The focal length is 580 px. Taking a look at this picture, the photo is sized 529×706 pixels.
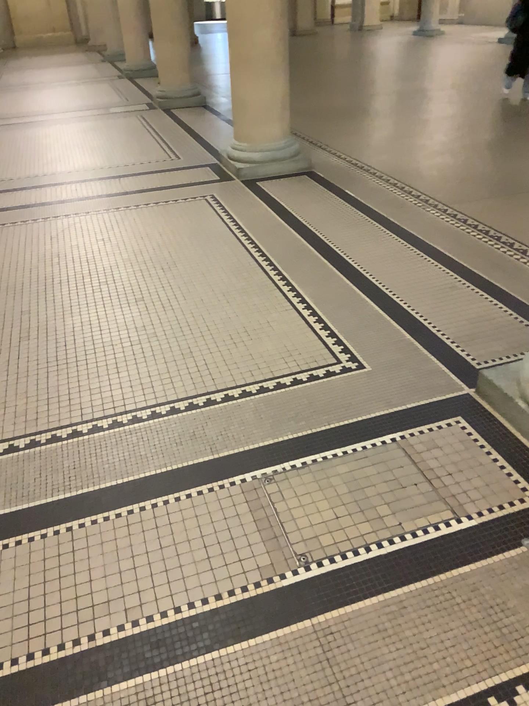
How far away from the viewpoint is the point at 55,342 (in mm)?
2986

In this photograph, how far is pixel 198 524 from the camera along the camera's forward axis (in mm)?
1914

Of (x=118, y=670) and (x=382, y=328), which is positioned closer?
(x=118, y=670)

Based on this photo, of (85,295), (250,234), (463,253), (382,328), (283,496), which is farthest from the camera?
(250,234)

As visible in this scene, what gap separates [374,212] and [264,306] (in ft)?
5.44

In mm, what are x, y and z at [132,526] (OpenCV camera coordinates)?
(-429, 594, 1912)

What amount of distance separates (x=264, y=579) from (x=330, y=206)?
3.38m

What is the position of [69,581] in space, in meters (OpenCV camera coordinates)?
(-0.58, 0.71, 1.74)

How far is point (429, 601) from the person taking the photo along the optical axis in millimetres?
1627

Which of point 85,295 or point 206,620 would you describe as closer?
point 206,620

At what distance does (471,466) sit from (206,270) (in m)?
2.12

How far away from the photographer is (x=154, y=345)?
2912mm

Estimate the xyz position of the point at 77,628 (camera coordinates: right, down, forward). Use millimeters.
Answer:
(-513, 781, 1609)

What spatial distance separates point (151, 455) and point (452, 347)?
1453mm

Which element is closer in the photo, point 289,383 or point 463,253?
point 289,383

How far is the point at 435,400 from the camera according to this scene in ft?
7.88

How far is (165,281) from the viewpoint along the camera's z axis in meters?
3.54

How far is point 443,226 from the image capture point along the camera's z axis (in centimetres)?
409

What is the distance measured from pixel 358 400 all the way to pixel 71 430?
118 cm

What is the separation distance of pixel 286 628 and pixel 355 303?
194 cm

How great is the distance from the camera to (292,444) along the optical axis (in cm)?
222

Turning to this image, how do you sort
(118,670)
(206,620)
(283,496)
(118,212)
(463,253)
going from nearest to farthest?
(118,670)
(206,620)
(283,496)
(463,253)
(118,212)

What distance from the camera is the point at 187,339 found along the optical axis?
2.94 m
